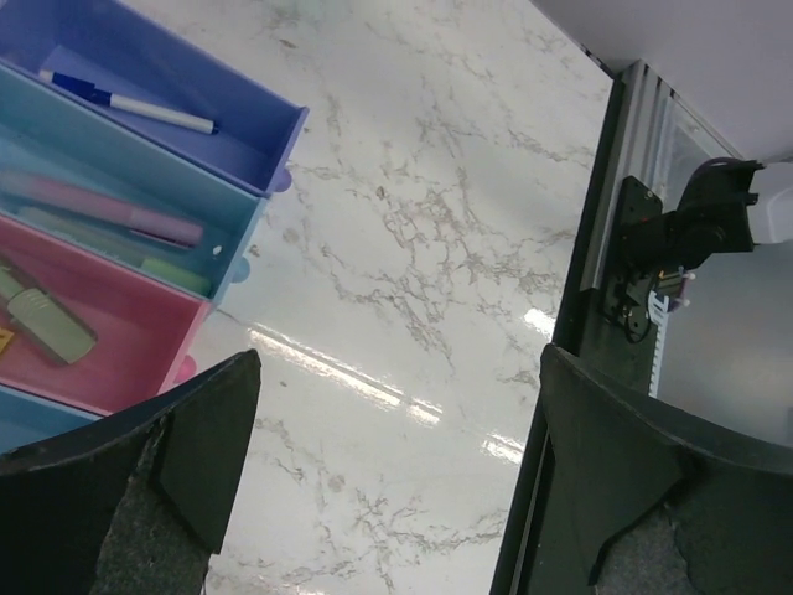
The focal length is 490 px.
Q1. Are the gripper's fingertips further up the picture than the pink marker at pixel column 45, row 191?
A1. No.

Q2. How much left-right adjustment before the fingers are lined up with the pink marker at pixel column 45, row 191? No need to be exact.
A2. 22 cm left.

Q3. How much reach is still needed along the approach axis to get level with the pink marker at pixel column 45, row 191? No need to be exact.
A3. 16 cm.

